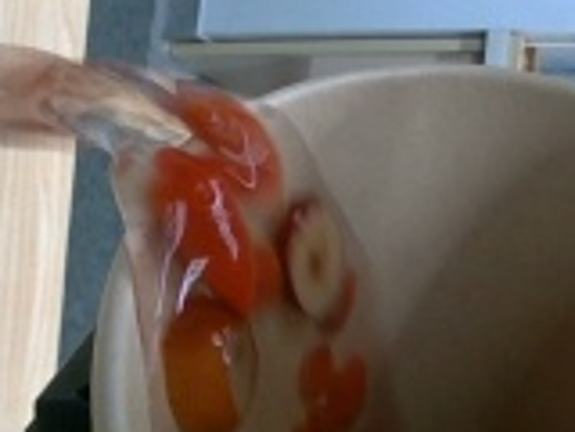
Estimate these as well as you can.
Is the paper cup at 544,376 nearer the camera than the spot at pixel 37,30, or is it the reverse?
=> The paper cup at 544,376.
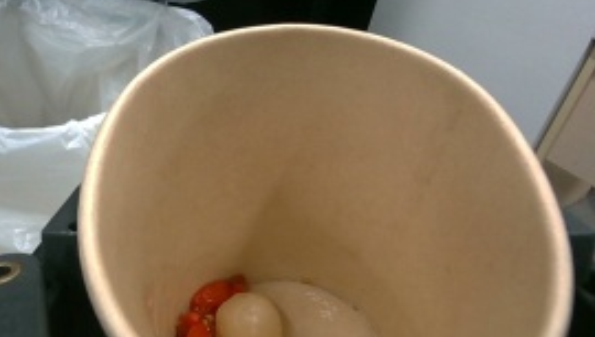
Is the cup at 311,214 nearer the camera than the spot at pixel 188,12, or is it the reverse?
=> The cup at 311,214.
